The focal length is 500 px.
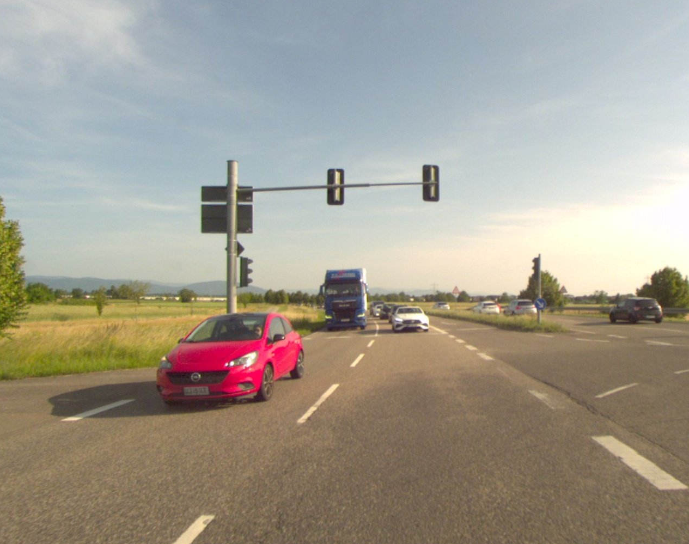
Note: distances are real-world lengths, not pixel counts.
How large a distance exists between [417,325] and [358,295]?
5.90 m

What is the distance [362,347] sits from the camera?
19232 mm

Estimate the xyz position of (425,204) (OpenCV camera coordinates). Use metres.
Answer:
(3.49, -2.74, 20.29)

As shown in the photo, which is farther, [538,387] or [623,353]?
[623,353]

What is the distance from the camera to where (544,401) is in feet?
24.7

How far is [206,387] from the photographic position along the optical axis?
7.68 meters

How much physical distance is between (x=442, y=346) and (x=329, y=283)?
44.7ft

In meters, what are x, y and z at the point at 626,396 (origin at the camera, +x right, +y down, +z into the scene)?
(4.69, 2.03, 7.44)

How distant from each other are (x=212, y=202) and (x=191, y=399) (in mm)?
13513

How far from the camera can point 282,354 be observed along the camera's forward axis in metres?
9.44

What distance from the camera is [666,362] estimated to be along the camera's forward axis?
10743mm

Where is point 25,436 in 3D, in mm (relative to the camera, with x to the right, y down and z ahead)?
(-4455, 2390, 7743)

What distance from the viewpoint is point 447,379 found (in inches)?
402

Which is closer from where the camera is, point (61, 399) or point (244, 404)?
point (244, 404)

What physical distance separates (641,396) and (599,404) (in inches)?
40.6

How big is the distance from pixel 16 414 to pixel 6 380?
421cm

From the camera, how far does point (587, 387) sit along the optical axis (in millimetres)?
8311

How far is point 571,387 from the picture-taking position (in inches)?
335

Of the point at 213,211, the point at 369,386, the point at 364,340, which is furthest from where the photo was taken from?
the point at 364,340

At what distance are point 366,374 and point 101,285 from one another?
62.2m

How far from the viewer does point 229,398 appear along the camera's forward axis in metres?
7.72

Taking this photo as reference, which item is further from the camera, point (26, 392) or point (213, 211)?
point (213, 211)

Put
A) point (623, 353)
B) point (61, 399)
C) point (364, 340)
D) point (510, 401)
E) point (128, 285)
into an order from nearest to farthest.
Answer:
1. point (510, 401)
2. point (61, 399)
3. point (623, 353)
4. point (364, 340)
5. point (128, 285)
